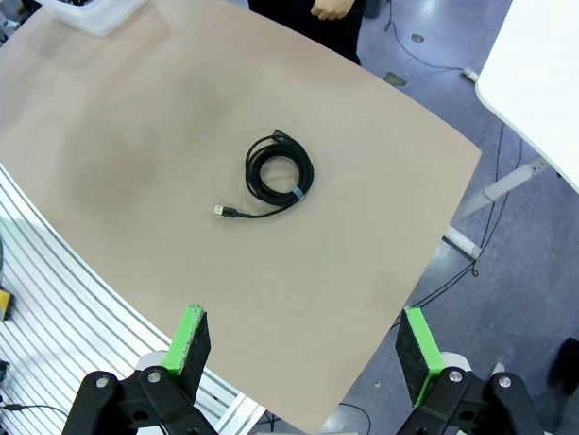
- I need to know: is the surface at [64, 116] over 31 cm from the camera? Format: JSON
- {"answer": true}
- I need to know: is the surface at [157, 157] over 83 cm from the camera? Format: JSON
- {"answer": false}
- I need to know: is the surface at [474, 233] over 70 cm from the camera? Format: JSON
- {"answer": true}
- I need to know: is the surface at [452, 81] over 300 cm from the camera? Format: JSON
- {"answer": false}
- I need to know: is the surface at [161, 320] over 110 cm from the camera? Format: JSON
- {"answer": false}
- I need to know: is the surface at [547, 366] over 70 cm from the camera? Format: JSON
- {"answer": true}
